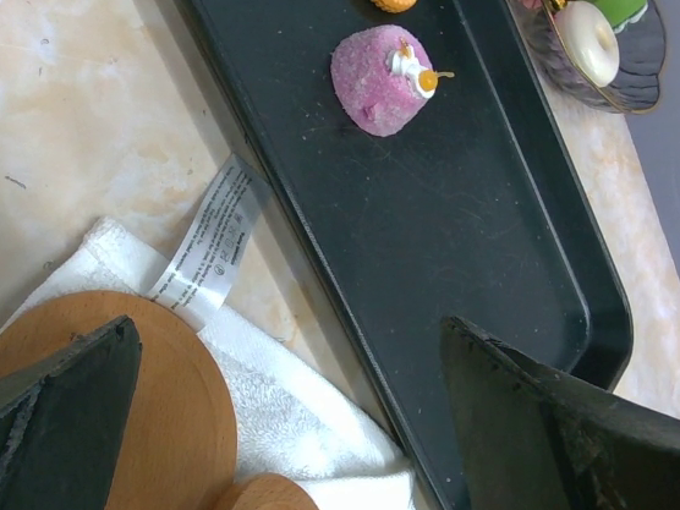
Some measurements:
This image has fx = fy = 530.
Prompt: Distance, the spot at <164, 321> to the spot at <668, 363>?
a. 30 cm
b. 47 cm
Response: b

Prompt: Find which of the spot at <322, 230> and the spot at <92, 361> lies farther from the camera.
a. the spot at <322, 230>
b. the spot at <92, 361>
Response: a

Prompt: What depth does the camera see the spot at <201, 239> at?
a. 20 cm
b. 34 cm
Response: a

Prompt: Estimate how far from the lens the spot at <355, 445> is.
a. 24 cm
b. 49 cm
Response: a

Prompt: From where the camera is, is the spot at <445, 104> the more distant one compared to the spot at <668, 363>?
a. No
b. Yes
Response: a

